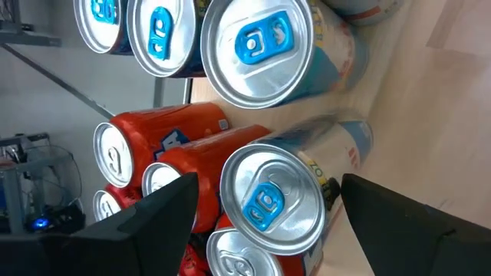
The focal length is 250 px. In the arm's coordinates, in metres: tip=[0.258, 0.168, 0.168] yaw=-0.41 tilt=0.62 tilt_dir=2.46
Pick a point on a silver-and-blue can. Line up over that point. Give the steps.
Silver-and-blue can: pixel (285, 54)
Spot straight below the gripper: (270, 183)
Gap right in the picture ≈ 0.008 m
Gap up in the picture ≈ 0.054 m
Picture right, in the arm's axes = (cos(yaw), sin(yaw)) = (cos(-0.41), sin(-0.41)) = (0.917, -0.399)
Picture up, in the arm's axes = (-sin(yaw), cos(yaw)) = (0.399, 0.917)
Move = gap right × picture right + gap up × picture up = 0.008 × (0.917, -0.399) + 0.054 × (0.399, 0.917) = (0.029, 0.046) m
Target = tip + move = (0.258, 0.168) + (0.029, 0.046) = (0.287, 0.214) m
Length of the move = √(0.029² + 0.046²) = 0.054 m
Lined up already (within 0.02 m)? 0.054 ≥ 0.02, so no
